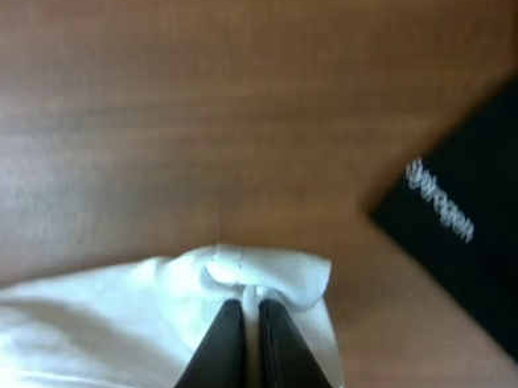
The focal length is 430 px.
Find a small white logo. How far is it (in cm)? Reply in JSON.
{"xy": [420, 178], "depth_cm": 22.3}
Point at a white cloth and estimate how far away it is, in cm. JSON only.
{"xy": [86, 335], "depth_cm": 26.6}
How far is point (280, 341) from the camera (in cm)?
7.1
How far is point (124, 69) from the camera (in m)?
0.256
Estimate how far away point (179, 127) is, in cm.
25.0
